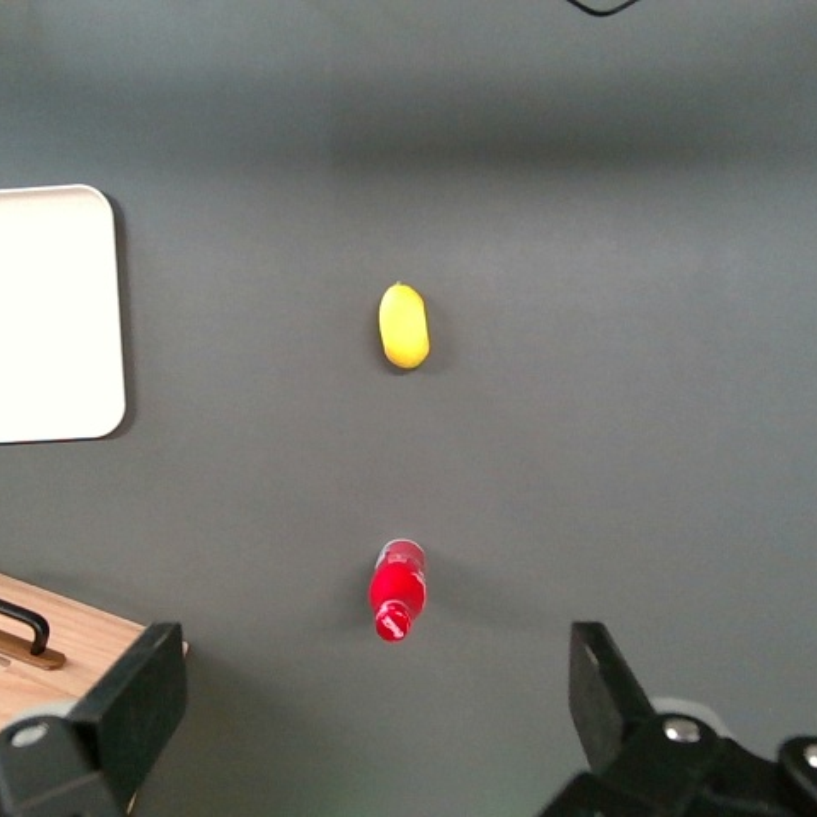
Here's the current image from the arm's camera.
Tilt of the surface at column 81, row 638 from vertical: 1°
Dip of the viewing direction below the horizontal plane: 90°
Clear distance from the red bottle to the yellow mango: 175 mm
